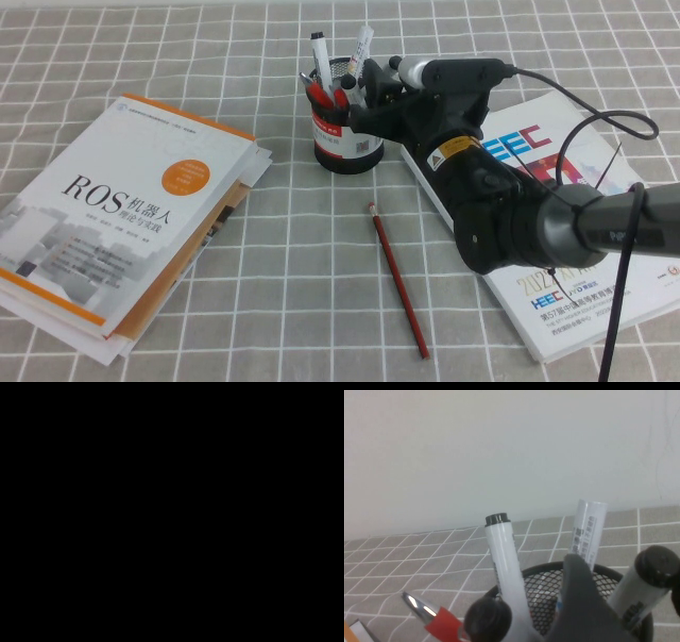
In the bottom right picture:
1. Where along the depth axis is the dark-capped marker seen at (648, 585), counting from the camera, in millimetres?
111 mm
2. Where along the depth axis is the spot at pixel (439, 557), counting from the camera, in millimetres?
468 mm
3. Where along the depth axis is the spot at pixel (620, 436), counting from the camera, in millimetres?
398 mm
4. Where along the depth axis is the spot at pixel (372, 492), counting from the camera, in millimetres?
575 mm
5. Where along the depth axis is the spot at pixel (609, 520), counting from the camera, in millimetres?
439 mm
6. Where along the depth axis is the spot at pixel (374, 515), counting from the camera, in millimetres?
605 mm
